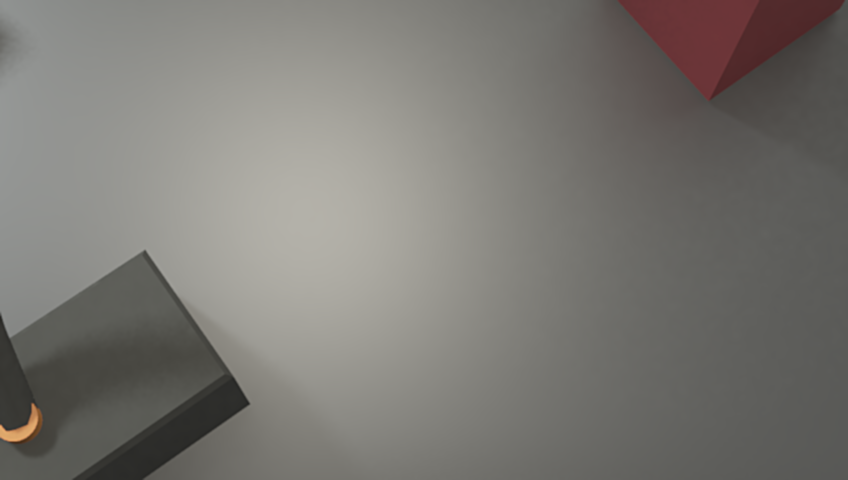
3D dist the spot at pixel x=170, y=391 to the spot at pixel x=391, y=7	0.191 m.
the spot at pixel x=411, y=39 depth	0.496 m.
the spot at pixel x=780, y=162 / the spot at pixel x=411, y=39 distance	0.155 m.
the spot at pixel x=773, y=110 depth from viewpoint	0.485 m.
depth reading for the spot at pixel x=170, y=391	0.398 m.
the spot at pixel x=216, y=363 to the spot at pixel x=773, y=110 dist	0.243 m.
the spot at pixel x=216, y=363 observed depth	0.401 m.
